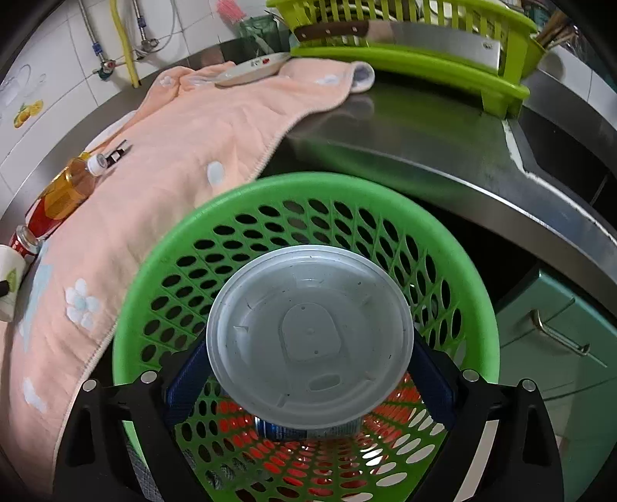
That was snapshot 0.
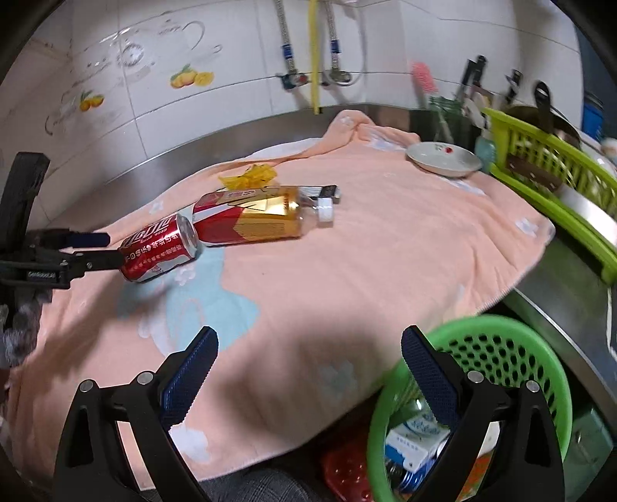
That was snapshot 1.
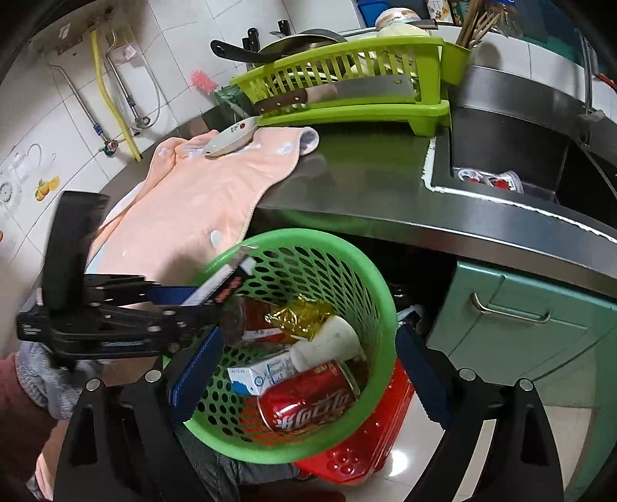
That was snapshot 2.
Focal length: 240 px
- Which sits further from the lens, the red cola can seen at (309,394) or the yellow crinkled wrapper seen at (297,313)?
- the yellow crinkled wrapper
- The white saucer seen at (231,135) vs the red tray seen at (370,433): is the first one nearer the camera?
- no
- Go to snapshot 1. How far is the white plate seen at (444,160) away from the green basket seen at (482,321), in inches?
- 16.1in
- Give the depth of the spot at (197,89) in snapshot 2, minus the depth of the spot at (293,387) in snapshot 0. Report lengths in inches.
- 17.6in
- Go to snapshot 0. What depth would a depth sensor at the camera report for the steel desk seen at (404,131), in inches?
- 7.2in
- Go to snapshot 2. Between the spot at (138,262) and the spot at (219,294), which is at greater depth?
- the spot at (138,262)
